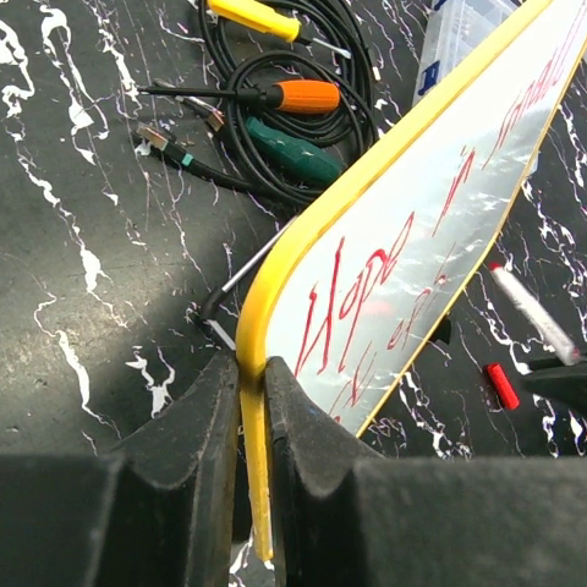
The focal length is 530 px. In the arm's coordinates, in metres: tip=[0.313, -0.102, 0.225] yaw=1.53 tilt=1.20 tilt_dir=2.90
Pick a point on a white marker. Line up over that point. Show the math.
White marker: at (525, 302)
Spot straight below the gripper: (101, 408)
Error right in the image ≈ 0.230 m
Error up in the image ≈ 0.064 m
Image right, in the arm's axes = (cos(yaw), sin(yaw)) = (cos(1.53), sin(1.53)) = (0.041, 0.999)
Image up, in the arm's axes = (-sin(yaw), cos(yaw)) = (-0.999, 0.041)
Move = error right × image right + error up × image up = 0.230 × (0.041, 0.999) + 0.064 × (-0.999, 0.041) = (-0.055, 0.232) m
New position = tip + move = (0.313, -0.102) + (-0.055, 0.232) = (0.258, 0.130) m
Distance to move = √((-0.055)² + 0.232²) = 0.238 m
Lined up before the move (within 0.02 m)? 0.238 ≥ 0.02, so no
